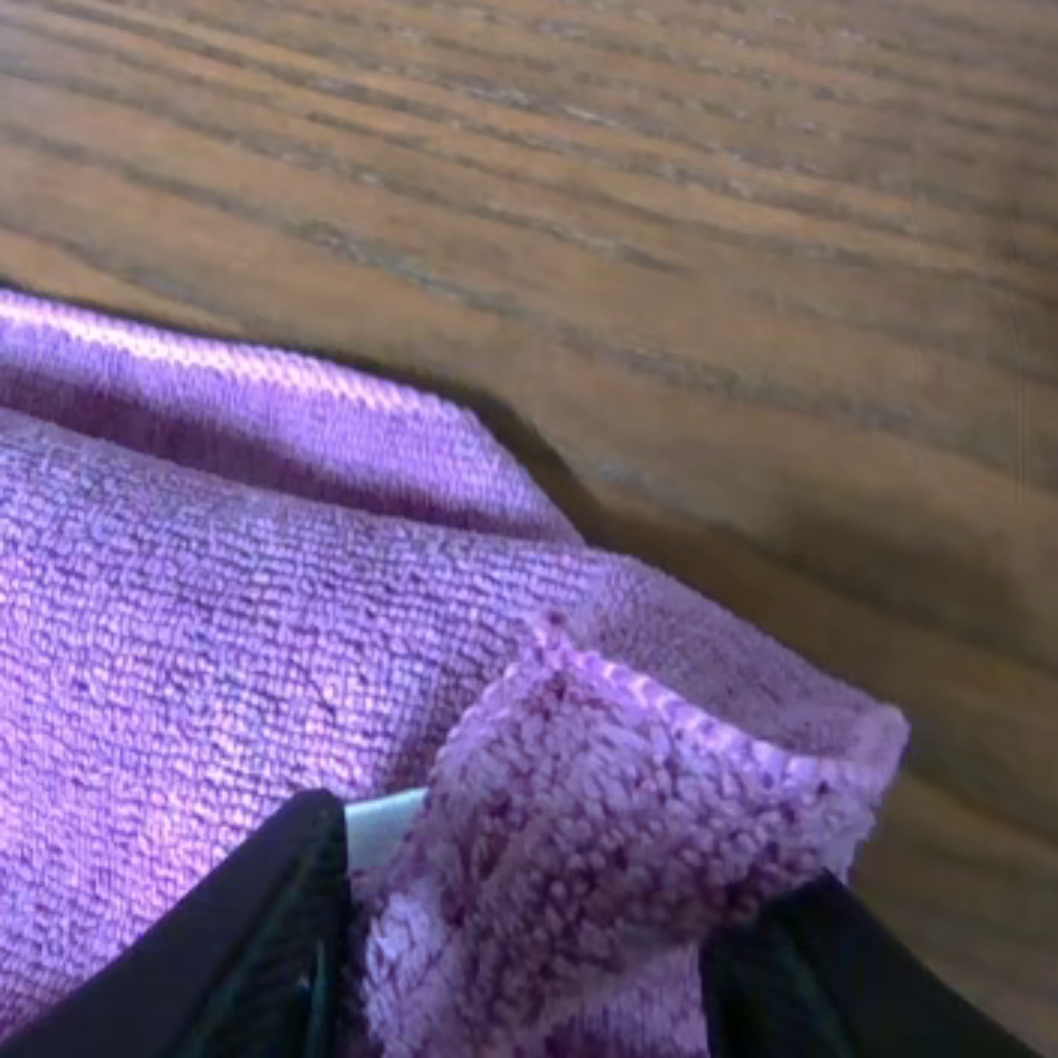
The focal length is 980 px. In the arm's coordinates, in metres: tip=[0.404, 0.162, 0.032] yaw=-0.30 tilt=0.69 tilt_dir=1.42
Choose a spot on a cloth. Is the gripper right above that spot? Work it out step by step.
Cloth: at (52, 576)
Going straight down, the gripper lands at: (553, 842)
Offset right in the image: about -0.063 m
Offset up in the image: about 0.033 m
Image right, in the arm's axes = (cos(yaw), sin(yaw)) = (cos(-0.30), sin(-0.30)) = (0.955, -0.296)
Image up, in the arm's axes = (-sin(yaw), cos(yaw)) = (0.296, 0.955)
Move = offset right * image right + offset up * image up = -0.063 * (0.955, -0.296) + 0.033 * (0.296, 0.955) = (-0.050, 0.050) m
New position = tip + move = (0.404, 0.162) + (-0.050, 0.050) = (0.354, 0.212) m
Length of the move = sqrt((-0.050)^2 + 0.050^2) = 0.071 m
Lined up (within 0.02 m)? 0.071 >= 0.02, so no
